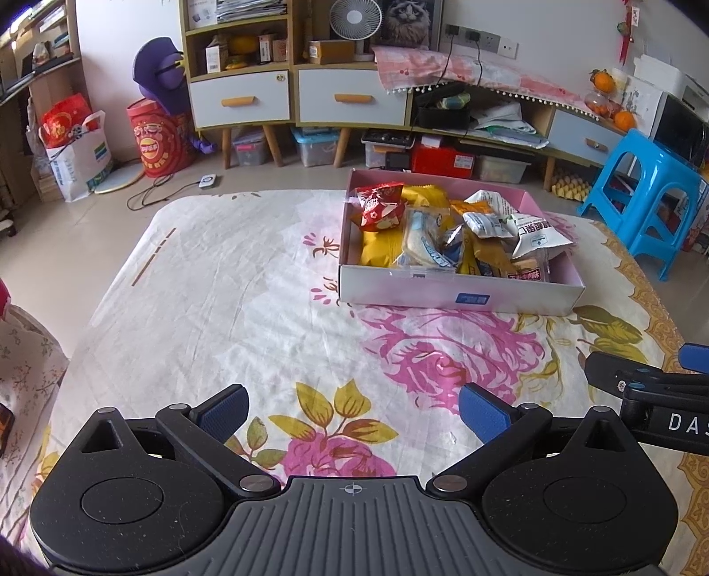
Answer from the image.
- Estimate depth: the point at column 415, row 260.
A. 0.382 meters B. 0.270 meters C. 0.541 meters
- B.
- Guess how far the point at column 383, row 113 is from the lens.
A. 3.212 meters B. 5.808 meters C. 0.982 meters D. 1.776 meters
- C.
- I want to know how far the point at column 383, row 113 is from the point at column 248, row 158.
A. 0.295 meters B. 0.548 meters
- B.
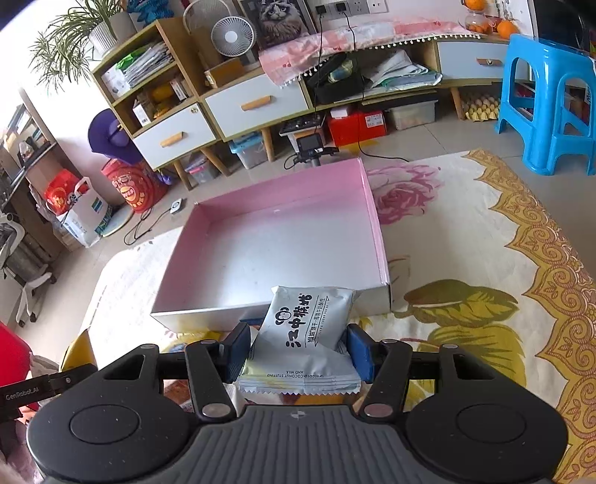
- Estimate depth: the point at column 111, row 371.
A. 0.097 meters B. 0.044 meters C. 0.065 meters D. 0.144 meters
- C.
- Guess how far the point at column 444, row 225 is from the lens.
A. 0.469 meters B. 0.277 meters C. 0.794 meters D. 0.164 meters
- B.
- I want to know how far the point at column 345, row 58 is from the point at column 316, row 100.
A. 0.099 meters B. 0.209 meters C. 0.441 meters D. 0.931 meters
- B.
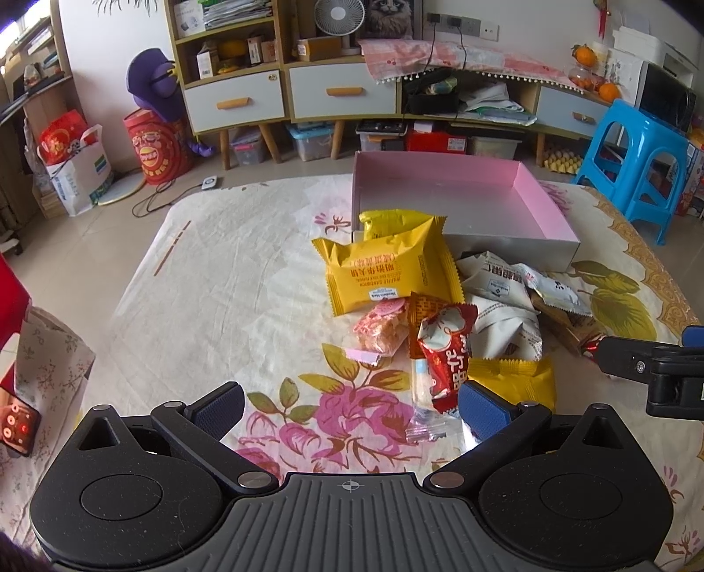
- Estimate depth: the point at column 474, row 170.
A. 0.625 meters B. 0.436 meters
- B.
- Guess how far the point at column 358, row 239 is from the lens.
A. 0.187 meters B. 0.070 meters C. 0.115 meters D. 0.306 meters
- D.
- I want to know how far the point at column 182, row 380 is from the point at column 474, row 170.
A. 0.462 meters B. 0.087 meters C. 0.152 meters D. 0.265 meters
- A.
